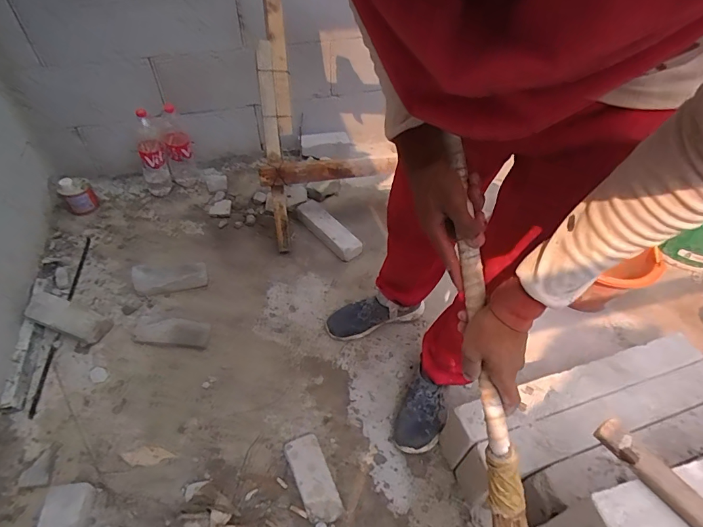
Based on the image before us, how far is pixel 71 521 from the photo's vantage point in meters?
0.783

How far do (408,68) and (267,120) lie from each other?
961 mm

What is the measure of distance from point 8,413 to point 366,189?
1.218 meters

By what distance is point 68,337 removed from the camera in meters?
1.115

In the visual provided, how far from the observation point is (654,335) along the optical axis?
3.828 feet

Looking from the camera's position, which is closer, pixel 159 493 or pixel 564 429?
pixel 564 429

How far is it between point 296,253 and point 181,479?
700 mm

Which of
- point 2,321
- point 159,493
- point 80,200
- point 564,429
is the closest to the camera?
point 564,429

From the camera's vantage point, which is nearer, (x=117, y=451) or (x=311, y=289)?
(x=117, y=451)

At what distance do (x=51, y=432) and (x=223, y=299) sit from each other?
0.490 metres

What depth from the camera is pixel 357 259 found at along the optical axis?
4.405 feet

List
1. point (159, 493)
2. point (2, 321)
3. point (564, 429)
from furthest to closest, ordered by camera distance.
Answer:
point (2, 321)
point (159, 493)
point (564, 429)

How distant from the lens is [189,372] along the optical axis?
105.5cm

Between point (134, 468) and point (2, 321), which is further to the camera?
point (2, 321)

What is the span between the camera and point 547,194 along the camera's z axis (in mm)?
551

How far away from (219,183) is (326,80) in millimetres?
538

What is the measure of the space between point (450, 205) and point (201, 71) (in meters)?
1.164

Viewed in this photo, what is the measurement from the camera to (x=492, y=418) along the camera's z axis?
51.5 cm

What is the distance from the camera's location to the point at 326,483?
2.899ft

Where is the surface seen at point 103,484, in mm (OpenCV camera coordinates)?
(-525, 468, 876)

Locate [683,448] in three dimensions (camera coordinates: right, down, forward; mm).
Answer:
(631, 350, 780)

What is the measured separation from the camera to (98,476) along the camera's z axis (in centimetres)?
88.5

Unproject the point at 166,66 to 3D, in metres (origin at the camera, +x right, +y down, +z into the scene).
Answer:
(-0.556, -0.592, 1.243)
